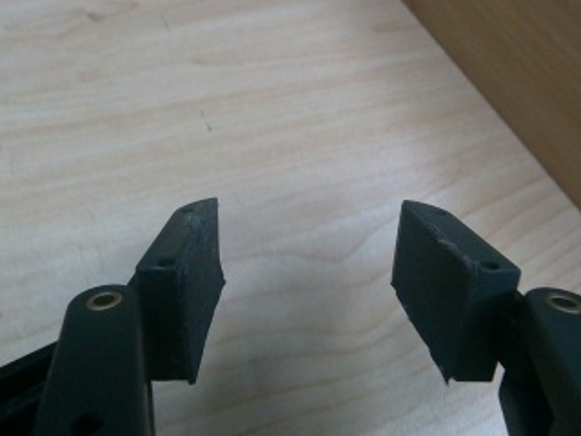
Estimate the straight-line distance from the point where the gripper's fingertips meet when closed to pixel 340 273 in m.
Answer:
0.025

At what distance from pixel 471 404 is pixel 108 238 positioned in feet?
0.409

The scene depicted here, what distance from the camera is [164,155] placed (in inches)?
5.88

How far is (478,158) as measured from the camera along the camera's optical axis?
0.535ft

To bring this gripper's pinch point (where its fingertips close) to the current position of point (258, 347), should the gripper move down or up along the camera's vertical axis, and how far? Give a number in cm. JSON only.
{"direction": "down", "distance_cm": 3.2}

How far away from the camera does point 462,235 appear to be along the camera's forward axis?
0.281 ft

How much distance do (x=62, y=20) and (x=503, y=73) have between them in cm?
20.1

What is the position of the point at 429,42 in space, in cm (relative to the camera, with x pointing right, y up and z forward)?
(6.8, 8.7, 19.7)

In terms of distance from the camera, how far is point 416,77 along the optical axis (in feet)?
0.602

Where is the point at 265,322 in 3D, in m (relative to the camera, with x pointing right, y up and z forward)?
(-0.008, -0.032, 0.122)

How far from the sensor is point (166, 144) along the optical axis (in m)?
0.152

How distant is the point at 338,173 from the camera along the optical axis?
15.3cm

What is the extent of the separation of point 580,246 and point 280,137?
4.64 inches

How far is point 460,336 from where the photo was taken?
0.255 feet

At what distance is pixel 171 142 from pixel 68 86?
5.5cm

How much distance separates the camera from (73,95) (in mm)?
160

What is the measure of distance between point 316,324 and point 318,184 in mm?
53

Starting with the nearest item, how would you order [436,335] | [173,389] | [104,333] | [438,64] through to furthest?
[104,333]
[436,335]
[173,389]
[438,64]

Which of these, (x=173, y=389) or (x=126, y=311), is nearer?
(x=126, y=311)

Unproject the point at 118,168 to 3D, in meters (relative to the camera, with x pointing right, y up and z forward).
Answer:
(-0.064, 0.019, 0.145)

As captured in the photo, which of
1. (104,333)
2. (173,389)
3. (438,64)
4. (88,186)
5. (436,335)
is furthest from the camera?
(438,64)

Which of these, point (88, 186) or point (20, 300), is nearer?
point (20, 300)

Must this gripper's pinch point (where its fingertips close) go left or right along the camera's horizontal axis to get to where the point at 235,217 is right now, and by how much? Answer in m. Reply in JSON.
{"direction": "left", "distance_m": 0.024}

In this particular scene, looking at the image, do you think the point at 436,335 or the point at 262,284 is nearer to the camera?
the point at 436,335

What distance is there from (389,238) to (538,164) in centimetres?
7.6

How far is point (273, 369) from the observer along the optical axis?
4.56 inches

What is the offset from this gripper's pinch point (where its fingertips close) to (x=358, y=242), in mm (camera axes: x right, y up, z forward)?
(19, -1, 25)
